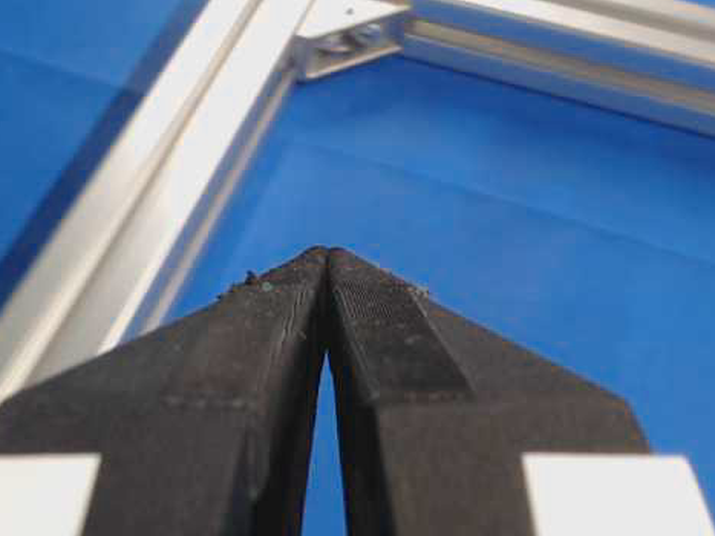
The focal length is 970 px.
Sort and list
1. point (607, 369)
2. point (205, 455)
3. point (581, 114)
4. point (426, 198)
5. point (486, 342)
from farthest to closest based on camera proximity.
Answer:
point (581, 114)
point (426, 198)
point (607, 369)
point (486, 342)
point (205, 455)

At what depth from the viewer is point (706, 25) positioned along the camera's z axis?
0.324 m

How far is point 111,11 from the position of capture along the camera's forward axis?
349 mm

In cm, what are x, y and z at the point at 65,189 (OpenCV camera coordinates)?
(-9.0, -2.4, 29.6)

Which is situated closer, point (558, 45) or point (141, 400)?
point (141, 400)

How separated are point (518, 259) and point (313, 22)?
0.105 m

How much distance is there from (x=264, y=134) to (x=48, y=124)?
7.0 centimetres

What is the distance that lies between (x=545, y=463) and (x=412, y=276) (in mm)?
217

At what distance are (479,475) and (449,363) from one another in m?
0.021

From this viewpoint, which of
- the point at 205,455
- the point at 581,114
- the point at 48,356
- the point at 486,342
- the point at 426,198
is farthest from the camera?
the point at 581,114

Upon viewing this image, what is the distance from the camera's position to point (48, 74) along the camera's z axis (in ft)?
1.070

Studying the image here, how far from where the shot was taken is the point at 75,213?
0.847 feet

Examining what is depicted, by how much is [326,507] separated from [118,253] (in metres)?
0.085

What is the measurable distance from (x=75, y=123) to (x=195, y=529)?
27.1 centimetres

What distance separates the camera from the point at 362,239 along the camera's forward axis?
29.3 cm

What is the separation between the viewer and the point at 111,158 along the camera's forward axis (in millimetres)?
270

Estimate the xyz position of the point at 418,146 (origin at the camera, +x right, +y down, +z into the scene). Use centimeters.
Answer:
(2.0, -4.0, 31.9)

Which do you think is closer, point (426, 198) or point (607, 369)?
point (607, 369)

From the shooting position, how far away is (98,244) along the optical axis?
0.255 m

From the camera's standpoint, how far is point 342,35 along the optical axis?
326 millimetres

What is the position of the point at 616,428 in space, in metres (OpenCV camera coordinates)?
(0.019, 0.012, 0.072)

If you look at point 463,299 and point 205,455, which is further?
point 463,299

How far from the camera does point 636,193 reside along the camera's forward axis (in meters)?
0.314
